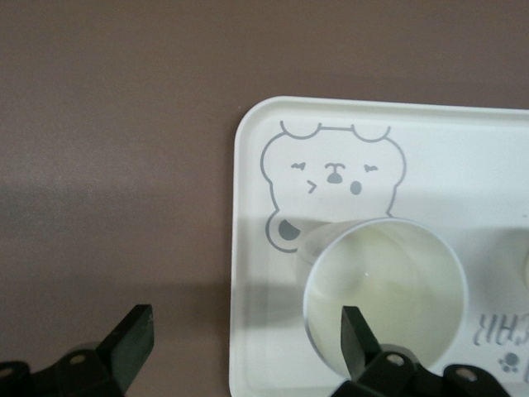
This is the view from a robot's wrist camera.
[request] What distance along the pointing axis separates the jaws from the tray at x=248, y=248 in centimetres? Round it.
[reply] 6
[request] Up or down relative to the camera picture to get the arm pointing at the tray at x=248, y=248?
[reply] up
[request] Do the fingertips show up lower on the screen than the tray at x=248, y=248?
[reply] yes
